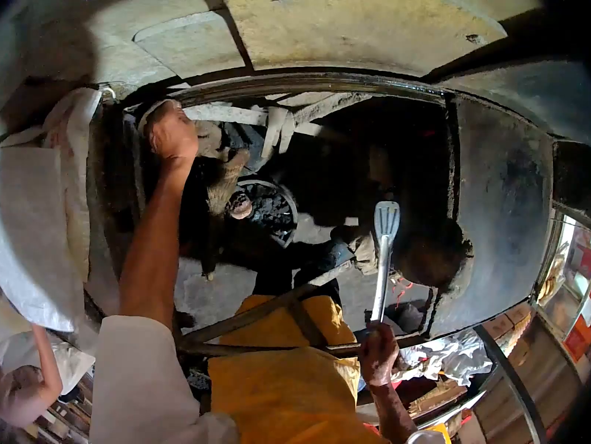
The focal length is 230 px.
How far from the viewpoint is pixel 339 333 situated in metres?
0.582

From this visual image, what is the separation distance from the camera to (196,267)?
115.8 cm

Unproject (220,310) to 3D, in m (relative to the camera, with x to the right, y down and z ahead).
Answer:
(-0.446, 0.538, 1.247)

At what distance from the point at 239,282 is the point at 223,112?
0.916 meters

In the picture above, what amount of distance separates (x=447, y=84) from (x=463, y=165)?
173 mm

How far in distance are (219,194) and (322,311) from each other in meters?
0.545

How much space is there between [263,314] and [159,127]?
1.827 feet

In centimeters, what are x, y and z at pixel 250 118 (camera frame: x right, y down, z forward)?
(-10.5, -25.1, 50.3)

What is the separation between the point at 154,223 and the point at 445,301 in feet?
2.060

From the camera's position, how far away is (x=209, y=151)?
61.1 cm

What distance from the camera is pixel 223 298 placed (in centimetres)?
120.6

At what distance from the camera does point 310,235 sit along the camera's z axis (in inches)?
46.10

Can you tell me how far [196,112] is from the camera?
427 mm

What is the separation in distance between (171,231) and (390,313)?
138.1 centimetres

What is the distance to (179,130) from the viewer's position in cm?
30.9

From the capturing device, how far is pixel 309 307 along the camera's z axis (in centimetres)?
65.2

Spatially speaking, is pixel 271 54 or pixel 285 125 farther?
pixel 285 125

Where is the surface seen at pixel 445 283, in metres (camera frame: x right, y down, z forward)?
(0.361, 0.141, 0.440)

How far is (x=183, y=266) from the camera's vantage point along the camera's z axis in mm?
1159
